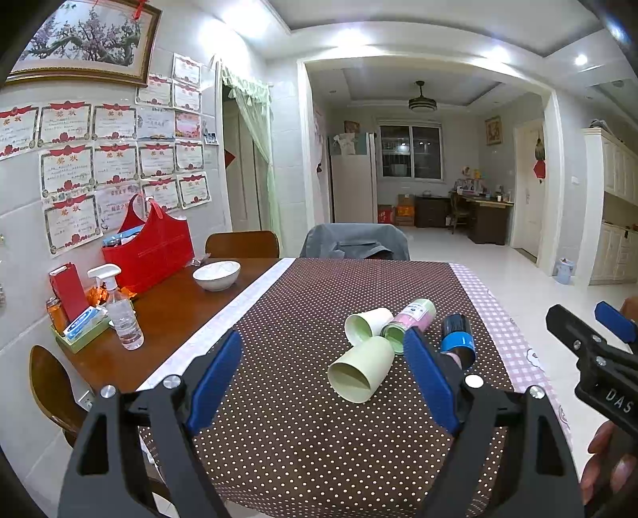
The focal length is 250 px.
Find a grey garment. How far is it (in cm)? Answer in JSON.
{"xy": [333, 240], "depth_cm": 119.1}
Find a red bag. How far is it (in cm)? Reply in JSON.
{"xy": [160, 250], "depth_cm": 84.9}
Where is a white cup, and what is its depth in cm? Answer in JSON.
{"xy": [357, 364], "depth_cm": 32.6}
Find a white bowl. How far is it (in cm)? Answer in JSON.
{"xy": [209, 279], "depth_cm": 70.8}
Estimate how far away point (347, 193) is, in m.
3.937
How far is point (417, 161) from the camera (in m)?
4.554
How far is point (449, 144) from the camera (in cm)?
419.4
